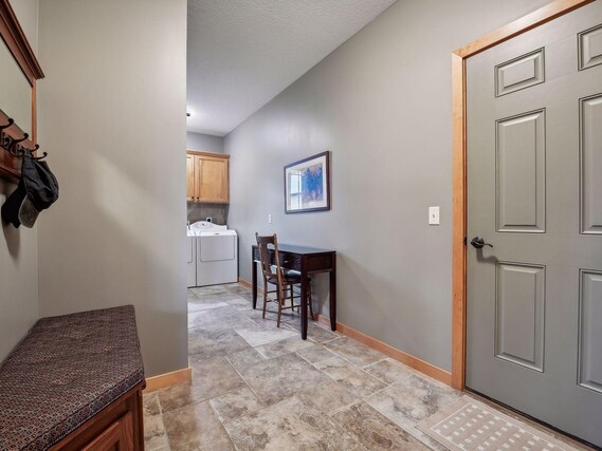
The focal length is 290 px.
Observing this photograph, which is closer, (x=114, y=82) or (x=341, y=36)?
(x=114, y=82)

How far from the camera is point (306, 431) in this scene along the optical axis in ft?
4.85

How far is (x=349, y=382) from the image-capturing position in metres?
1.93

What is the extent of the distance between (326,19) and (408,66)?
84cm

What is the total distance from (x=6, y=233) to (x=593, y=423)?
270 centimetres

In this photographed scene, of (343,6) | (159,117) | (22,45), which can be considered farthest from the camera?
(343,6)

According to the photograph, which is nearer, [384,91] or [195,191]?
[384,91]

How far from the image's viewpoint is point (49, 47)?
1.60 meters

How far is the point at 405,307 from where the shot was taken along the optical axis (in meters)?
2.19

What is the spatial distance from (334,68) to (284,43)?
1.75ft

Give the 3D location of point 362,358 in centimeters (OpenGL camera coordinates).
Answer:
(49, -105, -228)

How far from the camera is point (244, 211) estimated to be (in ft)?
16.1

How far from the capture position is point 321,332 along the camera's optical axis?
2.85m

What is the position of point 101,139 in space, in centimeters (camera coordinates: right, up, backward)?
(-117, 50, -172)

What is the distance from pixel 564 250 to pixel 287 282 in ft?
7.06

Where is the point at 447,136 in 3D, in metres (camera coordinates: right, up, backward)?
(0.96, 0.58, -1.89)

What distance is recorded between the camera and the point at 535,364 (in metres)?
1.52

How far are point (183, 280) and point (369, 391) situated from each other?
1.41 m

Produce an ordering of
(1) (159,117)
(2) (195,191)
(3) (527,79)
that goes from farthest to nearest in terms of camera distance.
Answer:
(2) (195,191) > (1) (159,117) > (3) (527,79)

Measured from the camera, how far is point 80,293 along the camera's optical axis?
5.49 ft

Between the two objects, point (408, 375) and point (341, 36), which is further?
point (341, 36)

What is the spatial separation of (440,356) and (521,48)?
1903 mm

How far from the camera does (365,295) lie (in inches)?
101
